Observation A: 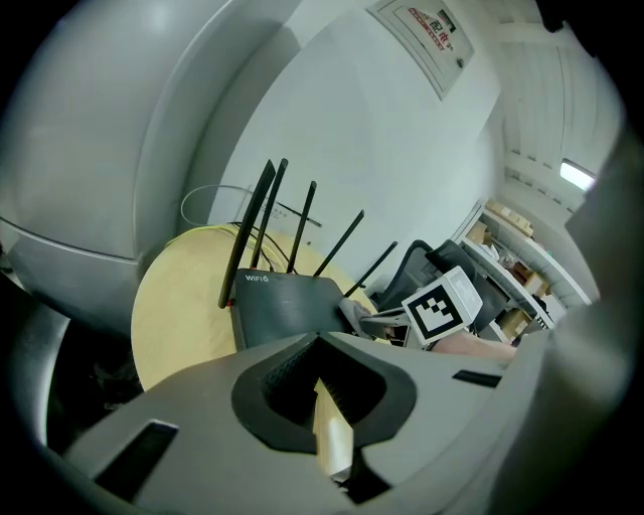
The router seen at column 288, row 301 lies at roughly 0.25 meters from the camera.
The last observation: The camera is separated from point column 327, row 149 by 0.45 meters.
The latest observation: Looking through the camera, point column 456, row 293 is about 0.13 meters away.
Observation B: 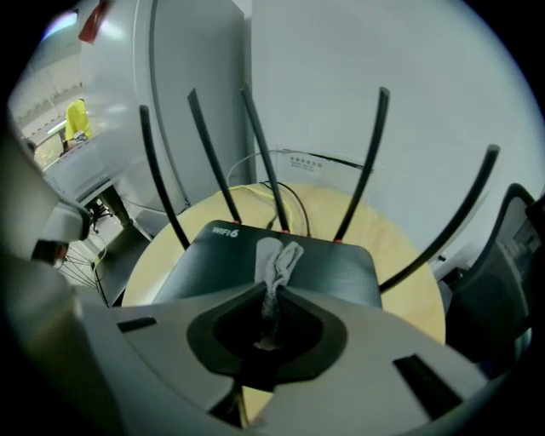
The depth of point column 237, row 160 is 0.61 meters.
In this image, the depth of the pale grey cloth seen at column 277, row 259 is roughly 0.12 meters.
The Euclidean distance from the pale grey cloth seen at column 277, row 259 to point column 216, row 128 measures 0.50 meters.
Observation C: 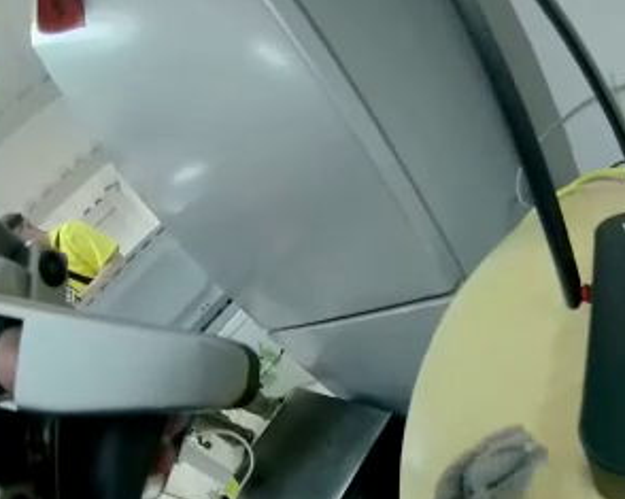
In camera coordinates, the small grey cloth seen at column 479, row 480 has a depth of 0.08 meters.
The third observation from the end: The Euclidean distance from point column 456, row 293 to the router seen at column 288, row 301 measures 0.24 meters.
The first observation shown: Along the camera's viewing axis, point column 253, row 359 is 0.07 meters out.
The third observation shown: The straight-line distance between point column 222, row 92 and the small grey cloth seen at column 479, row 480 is 0.43 meters.
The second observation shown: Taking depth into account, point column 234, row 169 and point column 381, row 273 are 0.66 meters apart.
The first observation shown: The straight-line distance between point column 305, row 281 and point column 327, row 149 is 0.44 meters.
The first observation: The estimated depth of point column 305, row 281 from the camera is 0.32 meters.
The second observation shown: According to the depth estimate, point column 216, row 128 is 0.40 meters from the camera.
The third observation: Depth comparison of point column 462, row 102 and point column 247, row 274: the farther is point column 247, row 274.
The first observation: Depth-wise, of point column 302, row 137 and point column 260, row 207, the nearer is point column 260, row 207.
